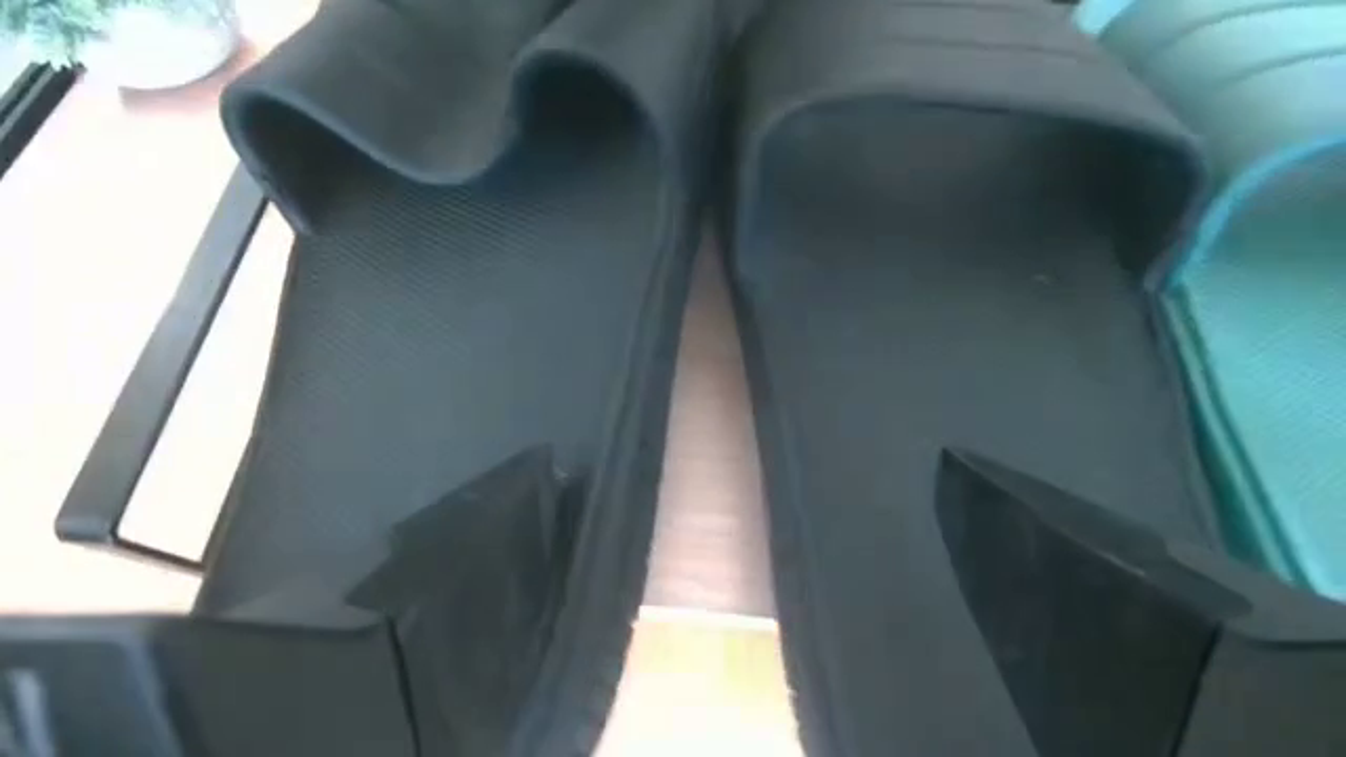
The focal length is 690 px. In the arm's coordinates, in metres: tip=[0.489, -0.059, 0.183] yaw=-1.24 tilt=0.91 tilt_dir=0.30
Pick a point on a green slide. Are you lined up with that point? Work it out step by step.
Green slide: at (1241, 59)
Where the gripper would land if lowered vertically: (716, 569)
Offset right in the image ≈ 0.112 m
Offset up in the image ≈ 0.094 m
Image right, in the arm's axes = (cos(yaw), sin(yaw)) = (cos(-1.24), sin(-1.24)) = (0.325, -0.946)
Image up, in the arm's axes = (-sin(yaw), cos(yaw)) = (0.946, 0.325)
Move = offset right * image right + offset up * image up = 0.112 * (0.325, -0.946) + 0.094 * (0.946, 0.325) = (0.125, -0.075) m
Goal = tip + move = (0.489, -0.059) + (0.125, -0.075) = (0.614, -0.134) m
Distance to move = sqrt(0.125^2 + (-0.075)^2) = 0.146 m
Lined up (within 0.02 m)? 0.146 >= 0.02, so no
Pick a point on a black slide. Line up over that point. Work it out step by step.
Black slide: at (970, 190)
Where the gripper would land if lowered vertically: (716, 569)
Offset right in the image ≈ 0.060 m
Offset up in the image ≈ 0.081 m
Image right, in the arm's axes = (cos(yaw), sin(yaw)) = (cos(-1.24), sin(-1.24)) = (0.325, -0.946)
Image up, in the arm's axes = (-sin(yaw), cos(yaw)) = (0.946, 0.325)
Move = offset right * image right + offset up * image up = 0.060 * (0.325, -0.946) + 0.081 * (0.946, 0.325) = (0.096, -0.030) m
Goal = tip + move = (0.489, -0.059) + (0.096, -0.030) = (0.585, -0.089) m
Distance to move = sqrt(0.096^2 + (-0.030)^2) = 0.101 m
Lined up to begin with (within 0.02 m)? 0.101 >= 0.02, so no
